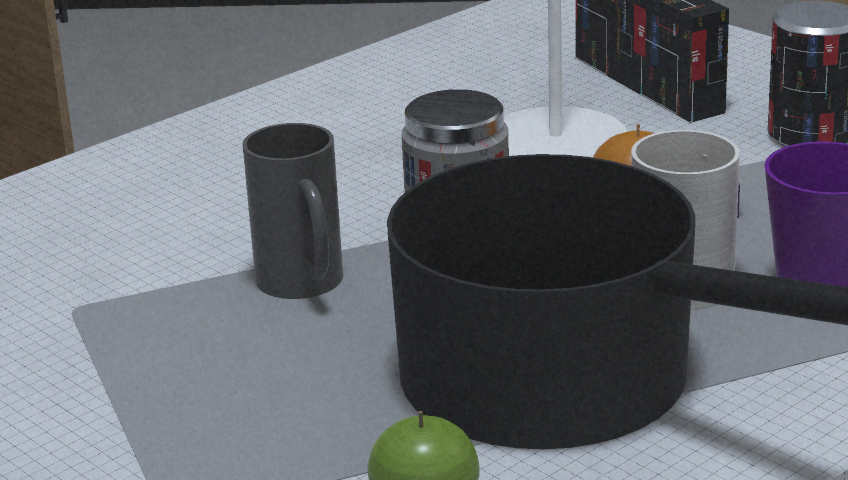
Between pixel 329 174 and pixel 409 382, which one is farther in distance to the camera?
pixel 329 174

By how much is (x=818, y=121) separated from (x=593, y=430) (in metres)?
0.481

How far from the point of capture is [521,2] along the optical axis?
1910 millimetres

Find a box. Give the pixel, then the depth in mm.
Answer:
[659, 50], 1632 mm

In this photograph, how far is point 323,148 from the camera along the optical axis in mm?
1326

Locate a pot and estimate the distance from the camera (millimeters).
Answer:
[560, 337], 1133 millimeters

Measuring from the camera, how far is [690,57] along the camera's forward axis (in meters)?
1.592

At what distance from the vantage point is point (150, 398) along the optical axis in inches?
49.07

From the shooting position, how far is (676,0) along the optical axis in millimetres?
1611

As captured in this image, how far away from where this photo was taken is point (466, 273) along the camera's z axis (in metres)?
1.316

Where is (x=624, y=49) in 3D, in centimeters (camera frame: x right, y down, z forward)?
(18.2, -17.3, 168.3)

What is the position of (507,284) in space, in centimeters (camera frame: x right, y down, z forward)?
(6.0, 3.2, 133.3)

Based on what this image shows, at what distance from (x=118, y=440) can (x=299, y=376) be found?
0.134 m

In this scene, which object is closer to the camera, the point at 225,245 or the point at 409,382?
the point at 409,382

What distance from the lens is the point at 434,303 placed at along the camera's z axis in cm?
115.5

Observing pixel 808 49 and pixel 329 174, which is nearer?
pixel 329 174

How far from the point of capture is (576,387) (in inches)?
45.34

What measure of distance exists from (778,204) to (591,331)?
23.1 centimetres

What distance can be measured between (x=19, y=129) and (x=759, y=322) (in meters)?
1.593
